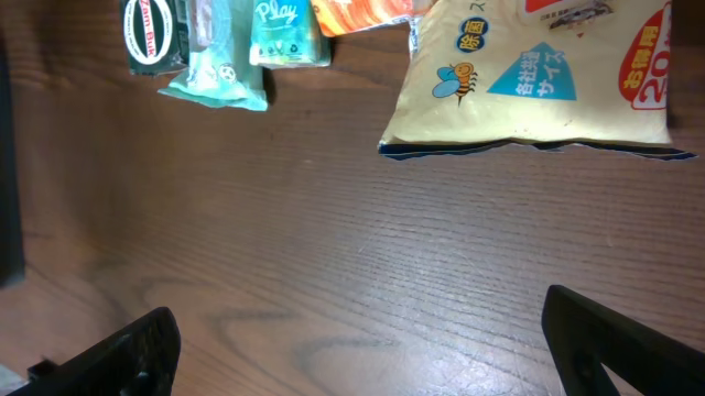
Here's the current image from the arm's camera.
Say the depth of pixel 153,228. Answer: 35.9 centimetres
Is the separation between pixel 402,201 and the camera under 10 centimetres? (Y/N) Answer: N
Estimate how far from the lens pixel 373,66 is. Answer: 23.3 centimetres
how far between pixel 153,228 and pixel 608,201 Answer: 37.7 centimetres
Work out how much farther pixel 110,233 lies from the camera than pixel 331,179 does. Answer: 13.3 centimetres
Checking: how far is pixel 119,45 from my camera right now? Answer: 33.5 centimetres
